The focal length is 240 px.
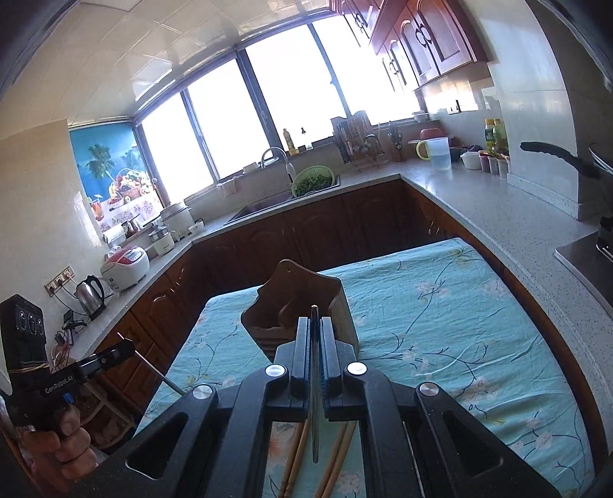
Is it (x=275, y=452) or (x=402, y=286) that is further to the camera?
(x=402, y=286)

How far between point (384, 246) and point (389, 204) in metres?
0.248

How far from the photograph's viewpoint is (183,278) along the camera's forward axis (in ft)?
4.304

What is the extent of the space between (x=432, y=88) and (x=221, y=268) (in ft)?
6.146

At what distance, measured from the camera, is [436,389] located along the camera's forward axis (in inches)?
2.39

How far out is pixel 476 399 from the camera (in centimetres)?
20.7

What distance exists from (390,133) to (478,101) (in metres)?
0.692

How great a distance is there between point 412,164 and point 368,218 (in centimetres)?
42.0

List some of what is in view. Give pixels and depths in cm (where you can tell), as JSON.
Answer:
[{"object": "thin metal utensil", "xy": [314, 402]}, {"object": "L-shaped grey counter", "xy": [478, 202], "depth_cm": 53.6}]

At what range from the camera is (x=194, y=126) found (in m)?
1.641

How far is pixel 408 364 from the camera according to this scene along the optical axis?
303mm

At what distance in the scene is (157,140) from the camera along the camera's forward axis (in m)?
1.704

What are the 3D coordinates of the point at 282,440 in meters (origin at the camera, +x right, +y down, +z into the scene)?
(-0.040, 0.249, 0.259)

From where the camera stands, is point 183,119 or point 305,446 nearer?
point 305,446

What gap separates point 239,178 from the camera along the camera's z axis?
1.755 m

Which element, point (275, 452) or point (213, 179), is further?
point (213, 179)

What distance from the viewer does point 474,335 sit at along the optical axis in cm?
29.2

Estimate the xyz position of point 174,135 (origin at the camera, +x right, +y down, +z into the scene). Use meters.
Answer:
(-1.268, -1.180, 1.687)
